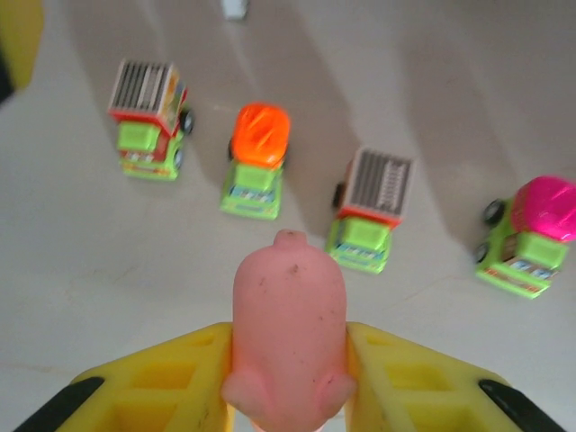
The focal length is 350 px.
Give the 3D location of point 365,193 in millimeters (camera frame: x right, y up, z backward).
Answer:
(34, 10, -151)

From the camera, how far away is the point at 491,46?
210 mm

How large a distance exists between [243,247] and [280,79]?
3.99 inches

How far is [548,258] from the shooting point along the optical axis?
0.487ft

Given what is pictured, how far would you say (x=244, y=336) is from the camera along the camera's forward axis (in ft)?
0.256

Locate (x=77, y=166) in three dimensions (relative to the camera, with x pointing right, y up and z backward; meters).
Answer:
(-0.117, 0.028, -0.197)

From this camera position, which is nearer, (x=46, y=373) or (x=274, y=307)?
(x=274, y=307)

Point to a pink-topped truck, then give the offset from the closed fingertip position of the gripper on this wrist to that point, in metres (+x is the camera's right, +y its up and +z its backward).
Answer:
[531,236], offset (0.104, 0.025, -0.057)

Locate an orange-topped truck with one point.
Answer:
(256,160)

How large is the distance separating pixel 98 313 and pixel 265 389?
0.138 metres

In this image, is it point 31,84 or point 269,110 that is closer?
point 269,110

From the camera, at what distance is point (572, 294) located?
173 mm

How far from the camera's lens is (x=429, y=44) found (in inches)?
8.31

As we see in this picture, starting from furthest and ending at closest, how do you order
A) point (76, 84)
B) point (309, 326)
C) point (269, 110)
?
1. point (76, 84)
2. point (269, 110)
3. point (309, 326)

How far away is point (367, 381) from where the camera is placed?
64 millimetres

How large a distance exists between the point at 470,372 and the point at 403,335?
111 millimetres

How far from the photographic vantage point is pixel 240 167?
0.162 metres

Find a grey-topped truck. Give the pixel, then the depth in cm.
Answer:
(148, 117), 16.4 cm

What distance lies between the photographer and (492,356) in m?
0.167

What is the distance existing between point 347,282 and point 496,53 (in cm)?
16.3
